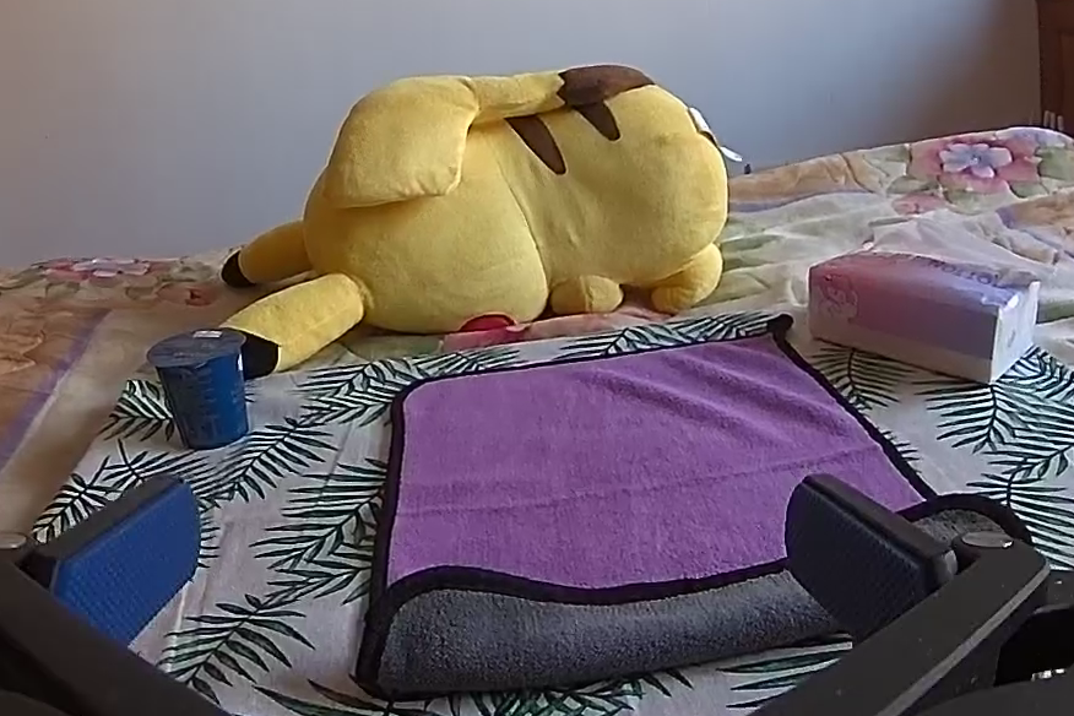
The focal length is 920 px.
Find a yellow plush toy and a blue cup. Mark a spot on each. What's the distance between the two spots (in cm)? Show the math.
Yellow plush toy: at (516, 194), depth ≈ 80.0 cm
Blue cup: at (201, 390), depth ≈ 57.4 cm
Gap across the image ≈ 25.6 cm
Depth gap = 80.0 - 57.4 = 22.6 cm
Total distance = √(gap across the image² + depth gap²) = √(25.6² + 22.6²) = 34.1 cm
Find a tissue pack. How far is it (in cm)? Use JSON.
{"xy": [925, 310], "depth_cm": 57.1}
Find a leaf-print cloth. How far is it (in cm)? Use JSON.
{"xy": [294, 466], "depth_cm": 55.7}
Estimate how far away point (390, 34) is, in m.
1.763
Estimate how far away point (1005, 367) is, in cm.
55.4
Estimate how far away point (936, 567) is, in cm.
9.3
